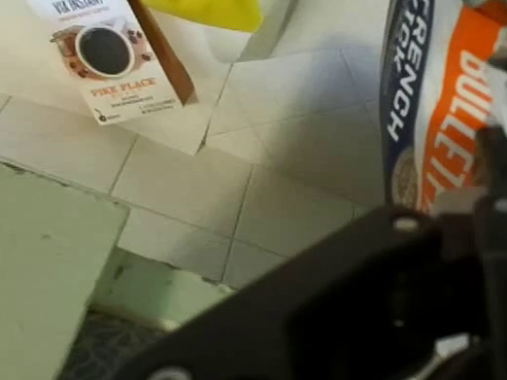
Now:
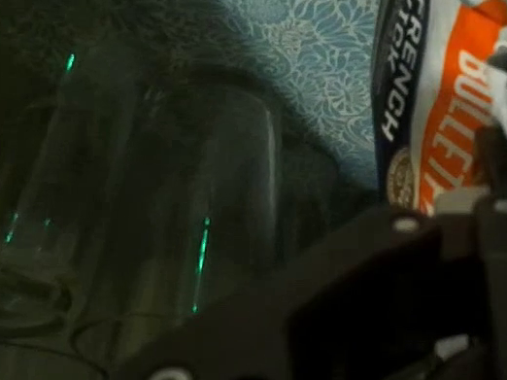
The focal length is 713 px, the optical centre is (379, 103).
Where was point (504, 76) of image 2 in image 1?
moved
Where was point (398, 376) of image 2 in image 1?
on the gripper
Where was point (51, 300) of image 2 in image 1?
out of view
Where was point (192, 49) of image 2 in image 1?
out of view
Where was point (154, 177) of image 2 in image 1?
out of view
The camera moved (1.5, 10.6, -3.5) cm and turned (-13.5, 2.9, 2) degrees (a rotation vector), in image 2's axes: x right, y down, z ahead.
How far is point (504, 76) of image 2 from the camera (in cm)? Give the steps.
Same point in image 1: it moved, so can't triangulate
Depth by eye: about 15.6 cm
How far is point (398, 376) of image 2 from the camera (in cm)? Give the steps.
Same point in image 1: it moves with the camera, so can't triangulate
Depth by eye: about 11.9 cm
